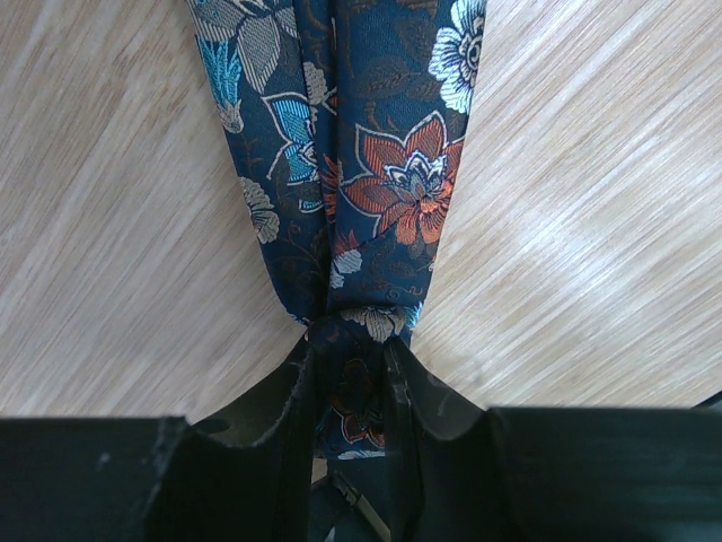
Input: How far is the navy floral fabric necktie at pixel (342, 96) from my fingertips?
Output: 3.1 inches.
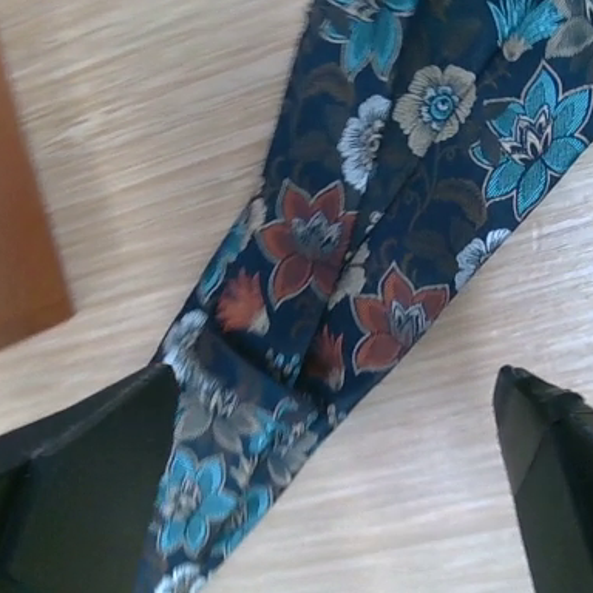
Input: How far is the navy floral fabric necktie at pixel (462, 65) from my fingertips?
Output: 3.8 inches.
